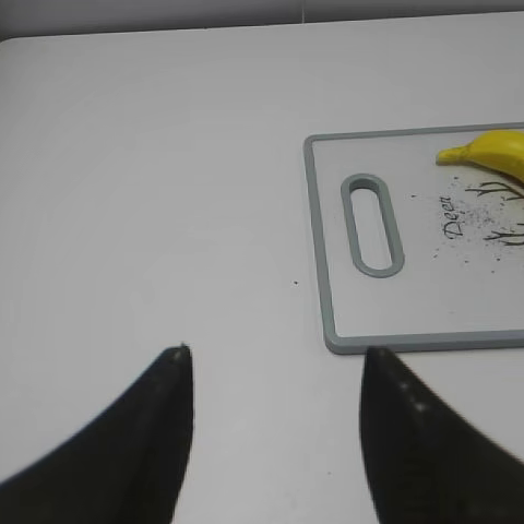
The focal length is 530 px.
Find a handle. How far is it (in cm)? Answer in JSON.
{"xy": [362, 180], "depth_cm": 46.9}
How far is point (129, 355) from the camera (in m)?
0.378
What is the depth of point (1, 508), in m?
0.063
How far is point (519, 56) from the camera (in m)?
0.581
